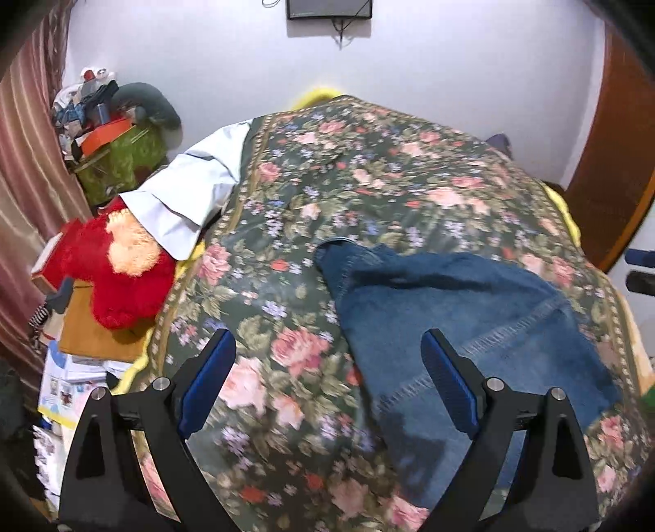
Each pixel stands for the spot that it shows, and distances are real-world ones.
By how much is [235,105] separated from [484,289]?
1.467 meters

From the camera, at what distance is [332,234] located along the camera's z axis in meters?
0.357

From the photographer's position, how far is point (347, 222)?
14.19 inches

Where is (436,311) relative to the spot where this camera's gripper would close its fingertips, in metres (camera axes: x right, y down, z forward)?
(0.103, 0.010, 0.090)

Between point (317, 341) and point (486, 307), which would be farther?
point (317, 341)

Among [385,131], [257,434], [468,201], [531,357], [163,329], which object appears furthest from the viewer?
[385,131]

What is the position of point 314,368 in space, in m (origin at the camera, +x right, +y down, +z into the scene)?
(-0.015, 0.116, 0.261)

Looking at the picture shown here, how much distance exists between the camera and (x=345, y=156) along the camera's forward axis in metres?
0.502

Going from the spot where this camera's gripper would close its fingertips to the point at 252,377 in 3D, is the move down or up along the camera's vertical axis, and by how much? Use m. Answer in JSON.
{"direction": "down", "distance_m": 0.081}

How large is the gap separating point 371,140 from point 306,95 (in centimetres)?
89.7

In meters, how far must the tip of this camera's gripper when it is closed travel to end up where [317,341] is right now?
0.161

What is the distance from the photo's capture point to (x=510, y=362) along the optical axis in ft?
0.516

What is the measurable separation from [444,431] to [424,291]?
138mm

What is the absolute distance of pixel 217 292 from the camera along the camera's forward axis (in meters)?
0.291

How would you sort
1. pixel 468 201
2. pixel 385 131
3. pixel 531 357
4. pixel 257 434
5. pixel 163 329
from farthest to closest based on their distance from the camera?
pixel 385 131
pixel 468 201
pixel 163 329
pixel 257 434
pixel 531 357

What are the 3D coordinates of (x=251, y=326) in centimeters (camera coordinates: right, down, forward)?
(-8.8, 7.2, 27.3)

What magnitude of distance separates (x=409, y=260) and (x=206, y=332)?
0.230m

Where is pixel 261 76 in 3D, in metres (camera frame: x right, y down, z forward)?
(-0.352, -0.994, 1.032)

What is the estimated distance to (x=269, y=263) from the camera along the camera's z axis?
0.328m

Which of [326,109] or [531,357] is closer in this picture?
[531,357]

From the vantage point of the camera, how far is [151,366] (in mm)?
225

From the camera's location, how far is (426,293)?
0.776ft

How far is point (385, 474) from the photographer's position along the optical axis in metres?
0.189

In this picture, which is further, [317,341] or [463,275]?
[317,341]

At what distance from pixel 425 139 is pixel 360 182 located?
10.41 inches

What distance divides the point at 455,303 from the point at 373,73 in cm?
134.3

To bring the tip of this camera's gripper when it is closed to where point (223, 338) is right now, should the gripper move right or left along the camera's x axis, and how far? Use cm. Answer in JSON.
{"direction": "left", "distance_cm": 4.4}
